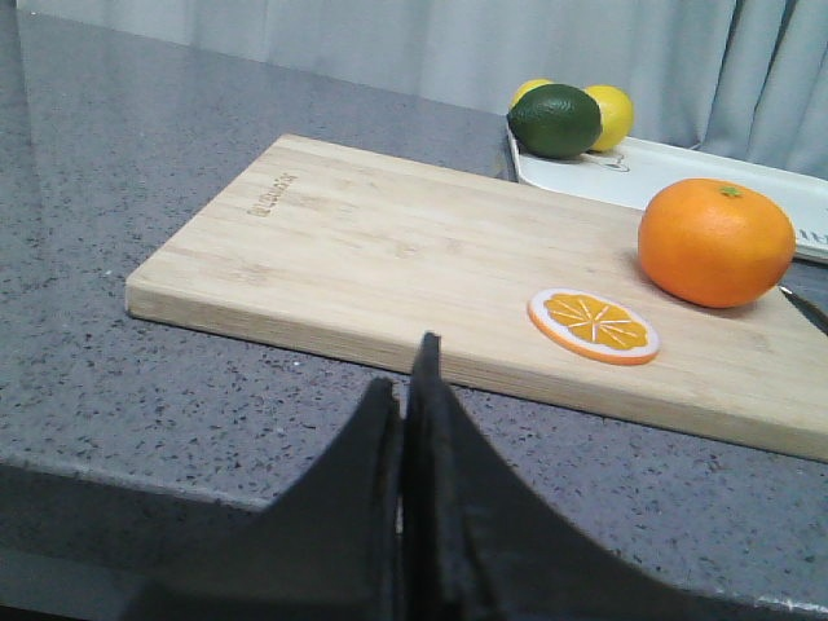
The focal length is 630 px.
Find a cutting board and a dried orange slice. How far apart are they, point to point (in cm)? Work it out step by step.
Cutting board: at (334, 251), depth ≈ 30.6 cm
Dried orange slice: at (585, 322), depth ≈ 28.3 cm
Offset in the image plane ≈ 12.0 cm
Depth offset = 30.6 − 28.3 = 2.3 cm
Total distance = √(offset in the image plane² + depth offset²) = √(12.0² + 2.3²) = 12.2 cm
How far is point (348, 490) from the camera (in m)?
0.079
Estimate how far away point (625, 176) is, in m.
0.602
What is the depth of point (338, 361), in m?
0.255
